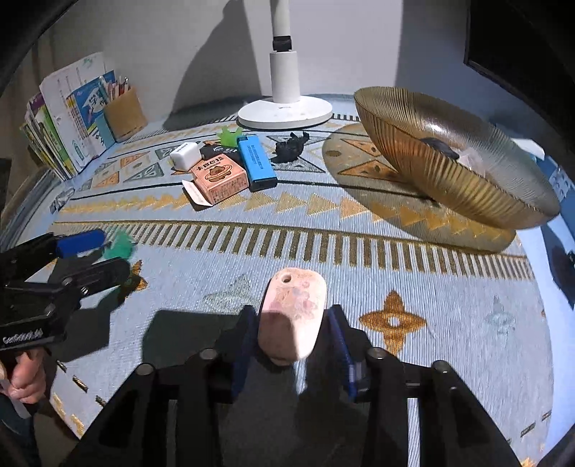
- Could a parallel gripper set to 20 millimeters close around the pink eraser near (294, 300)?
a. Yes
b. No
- b.
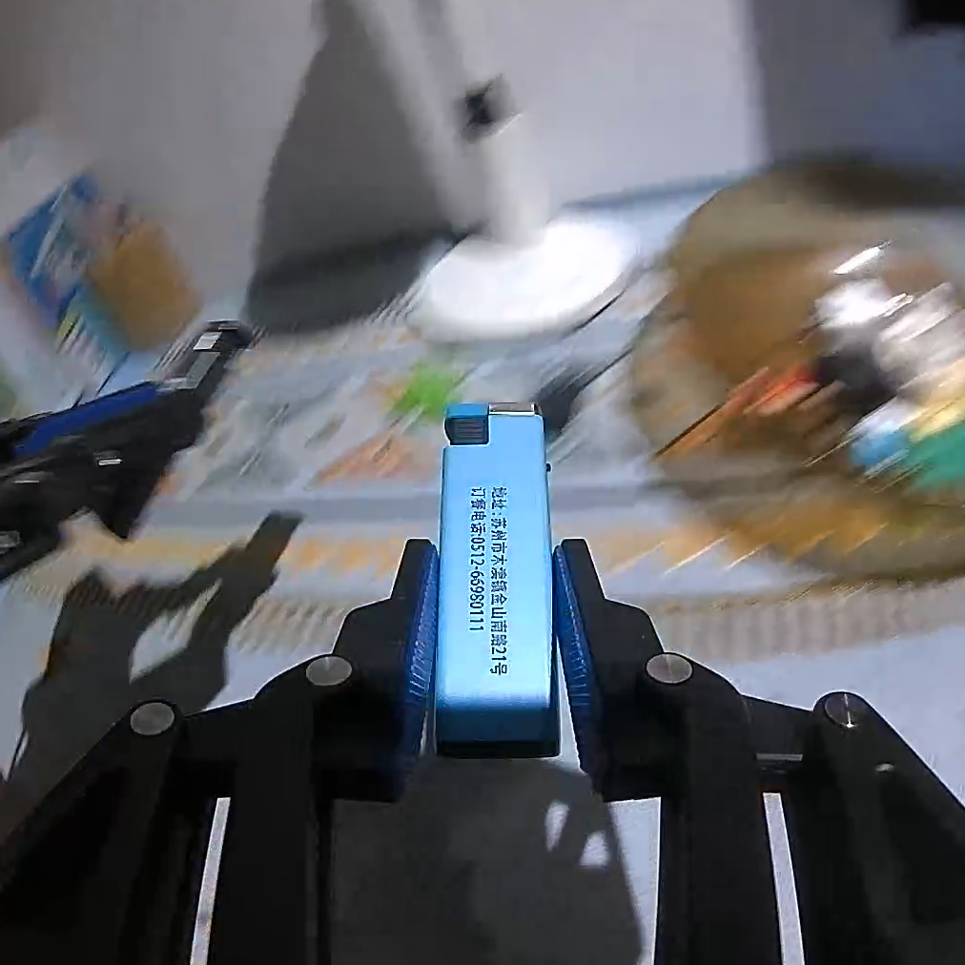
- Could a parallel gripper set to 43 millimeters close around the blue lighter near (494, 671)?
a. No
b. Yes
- b.
